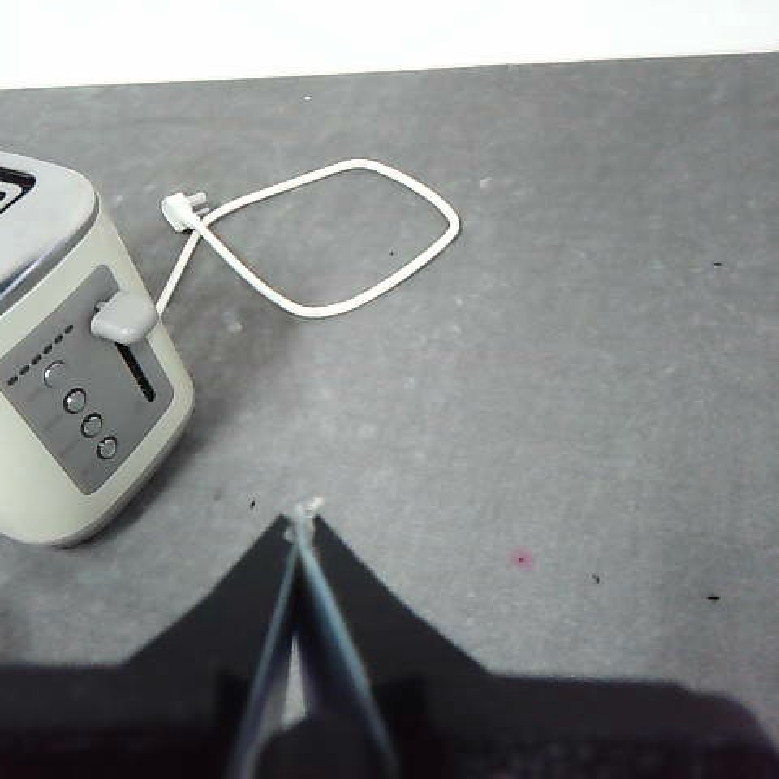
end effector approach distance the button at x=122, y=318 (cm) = 24.5
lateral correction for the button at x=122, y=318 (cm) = 9.6 left
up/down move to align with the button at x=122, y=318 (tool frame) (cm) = 3.0 down
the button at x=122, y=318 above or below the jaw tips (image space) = above
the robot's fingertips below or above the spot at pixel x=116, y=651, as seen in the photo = above
